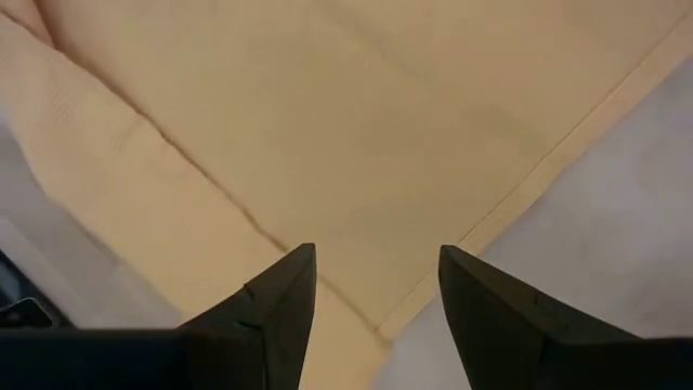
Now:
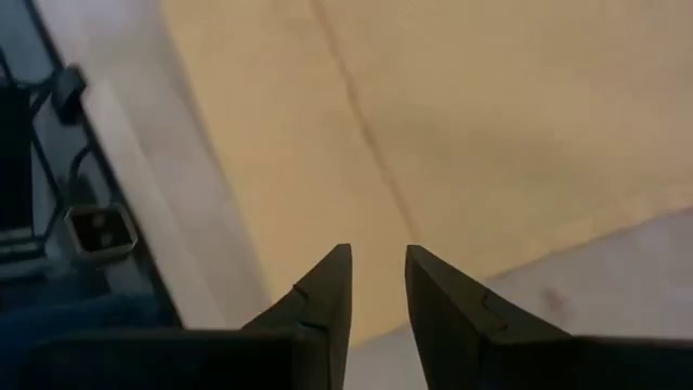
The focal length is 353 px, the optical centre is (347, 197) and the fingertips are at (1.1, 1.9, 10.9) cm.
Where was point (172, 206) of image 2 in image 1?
[76, 284]
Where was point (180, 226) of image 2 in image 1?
[88, 299]
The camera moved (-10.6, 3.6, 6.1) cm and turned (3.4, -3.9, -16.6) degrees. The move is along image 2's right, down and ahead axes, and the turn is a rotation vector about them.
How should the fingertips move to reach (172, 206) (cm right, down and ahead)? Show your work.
Match in image 1: (76, 284)
Lens distortion: small
Without the rotation = (76, 284) rotated by (-3.4, 3.9, 16.6) degrees = (94, 226)
Shift in x = 94 − 172 = -78 px
Pixels from centre = 94 − 347 = -253 px
Depth = (focal length × move right − pixels from centre × move ahead) ÷ shift = (353 × (-10.6) − (-253) × 6.1) ÷ (-78) = (-3741.8 − (-1543.3)) ÷ (-78) = -2198.5 ÷ (-78) = 28.2 cm
Right of the camera = (x − centre x) × depth ÷ focal length = (172 − 347) × 28.2 ÷ 353 = -14.0 cm
Down from the camera = (y − centre y) × depth ÷ focal length = (206 − 197) × 28.2 ÷ 353 = 0.7 cm
From the fingertips = (right, down, depth) − fingertips = (-14.0, 0.7, 28.2) − (1.1, 1.9, 10.9) = (-15.1, -1.2, 17.3) cm
Between the fingers? no
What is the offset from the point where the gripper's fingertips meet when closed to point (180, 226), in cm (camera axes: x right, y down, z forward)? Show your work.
Match in image 1: (88, 299)
Lens distortion: small
Without the rotation = (88, 299) rotated by (-3.4, 3.9, 16.6) degrees = (100, 244)
Shift in x = 100 − 180 = -80 px
Pixels from centre = 100 − 347 = -247 px
Depth = (focal length × move right − pixels from centre × move ahead) ÷ shift = (353 × (-10.6) − (-247) × 6.1) ÷ (-80) = (-3741.8 − (-1506.7)) ÷ (-80) = -2235.1 ÷ (-80) = 27.9 cm
Right of the camera = (x − centre x) × depth ÷ focal length = (180 − 347) × 27.9 ÷ 353 = -13.2 cm
Down from the camera = (y − centre y) × depth ÷ focal length = (226 − 197) × 27.9 ÷ 353 = 2.3 cm
From the fingertips = (right, down, depth) − fingertips = (-13.2, 2.3, 27.9) − (1.1, 1.9, 10.9) = (-14.3, 0.4, 17.0) cm
Between the fingers? no
